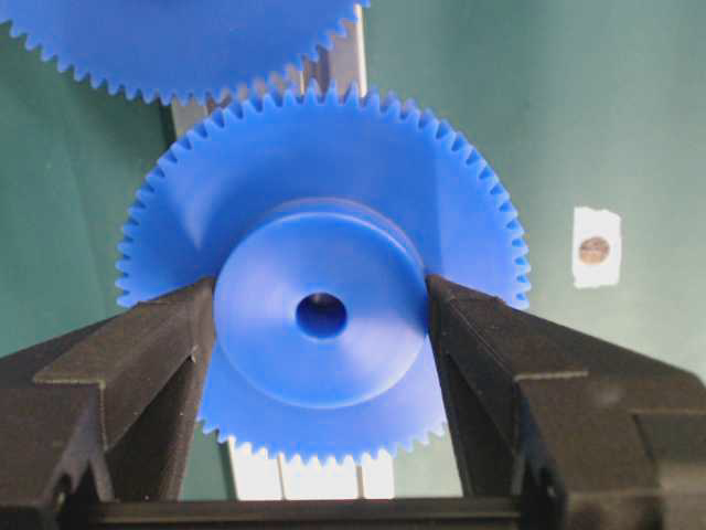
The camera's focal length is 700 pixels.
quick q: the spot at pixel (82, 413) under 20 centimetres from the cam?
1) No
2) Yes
2)
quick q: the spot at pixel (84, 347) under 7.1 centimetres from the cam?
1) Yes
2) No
2)
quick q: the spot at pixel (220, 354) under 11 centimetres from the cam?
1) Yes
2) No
2)
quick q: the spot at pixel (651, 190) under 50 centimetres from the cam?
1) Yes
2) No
1)
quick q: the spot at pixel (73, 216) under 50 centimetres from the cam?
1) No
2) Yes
2)
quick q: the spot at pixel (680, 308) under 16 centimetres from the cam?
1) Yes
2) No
2)
